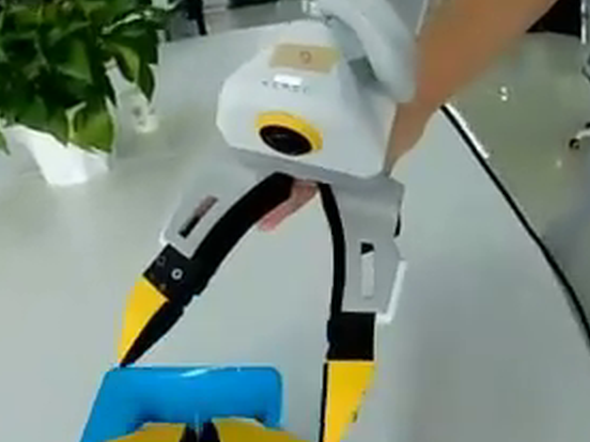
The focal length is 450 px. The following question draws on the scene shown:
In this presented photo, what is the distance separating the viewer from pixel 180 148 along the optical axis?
72.0 centimetres

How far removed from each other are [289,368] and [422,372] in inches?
4.05

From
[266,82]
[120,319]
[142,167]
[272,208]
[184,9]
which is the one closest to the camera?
[266,82]

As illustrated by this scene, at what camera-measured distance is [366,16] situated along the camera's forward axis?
165 millimetres

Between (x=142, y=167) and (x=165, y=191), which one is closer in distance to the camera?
(x=165, y=191)

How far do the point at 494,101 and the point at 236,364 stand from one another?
3.130 metres

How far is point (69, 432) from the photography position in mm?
289

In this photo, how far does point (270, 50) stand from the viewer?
0.568 feet

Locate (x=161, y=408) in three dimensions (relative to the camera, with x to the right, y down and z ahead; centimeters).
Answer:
(-9.2, 13.8, 29.7)

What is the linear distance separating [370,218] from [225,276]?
25.5 cm

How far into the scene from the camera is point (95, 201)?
600 mm

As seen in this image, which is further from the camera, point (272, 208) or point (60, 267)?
point (60, 267)

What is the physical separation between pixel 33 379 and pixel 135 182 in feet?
1.187

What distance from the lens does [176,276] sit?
222mm

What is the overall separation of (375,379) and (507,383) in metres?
0.105

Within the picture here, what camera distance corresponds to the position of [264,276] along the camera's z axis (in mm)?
434

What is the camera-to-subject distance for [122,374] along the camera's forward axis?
0.278m

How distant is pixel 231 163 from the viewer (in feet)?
0.764

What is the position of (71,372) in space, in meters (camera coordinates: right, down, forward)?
(-0.188, 0.134, 0.341)

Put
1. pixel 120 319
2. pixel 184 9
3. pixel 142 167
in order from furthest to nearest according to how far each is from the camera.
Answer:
pixel 184 9, pixel 142 167, pixel 120 319

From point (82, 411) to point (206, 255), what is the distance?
0.198 m

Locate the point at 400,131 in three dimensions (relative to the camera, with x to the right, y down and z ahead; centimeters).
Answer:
(6.3, -5.1, 25.5)

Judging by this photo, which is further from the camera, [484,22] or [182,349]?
[182,349]
